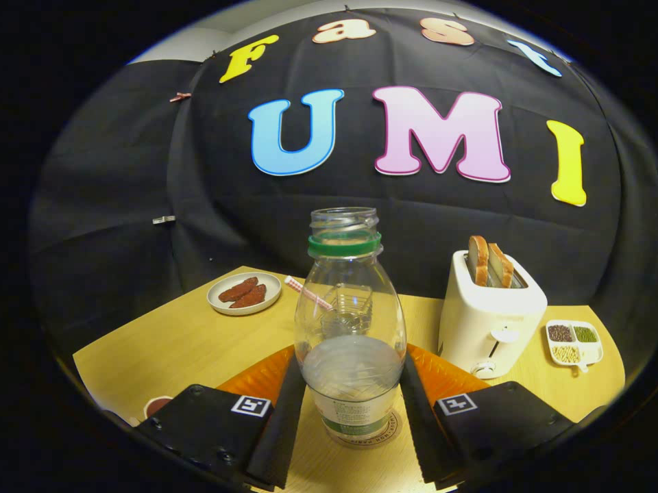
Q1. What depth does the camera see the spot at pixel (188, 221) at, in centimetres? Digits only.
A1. 85.4

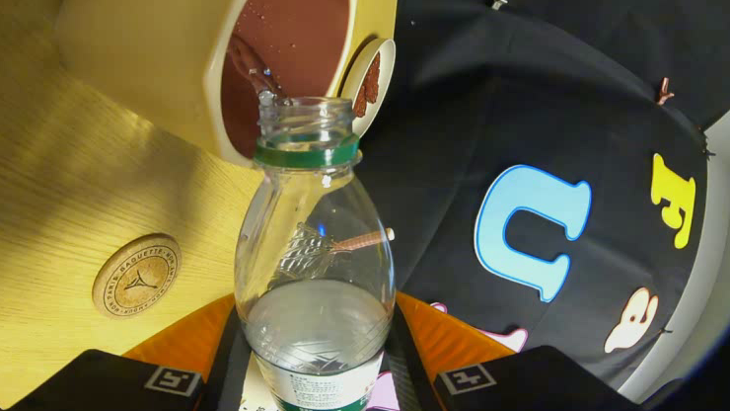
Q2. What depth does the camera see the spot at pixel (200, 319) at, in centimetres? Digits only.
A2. 10.7

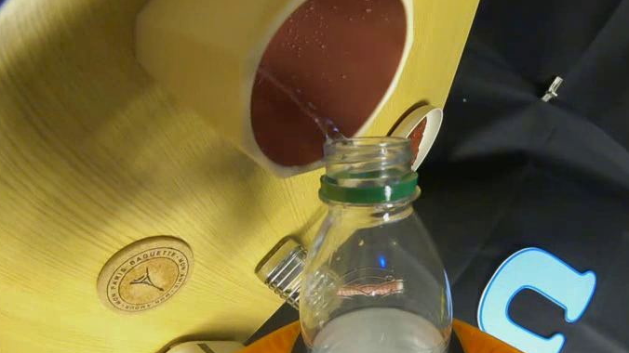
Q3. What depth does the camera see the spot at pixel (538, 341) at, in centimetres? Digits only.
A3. 44.7

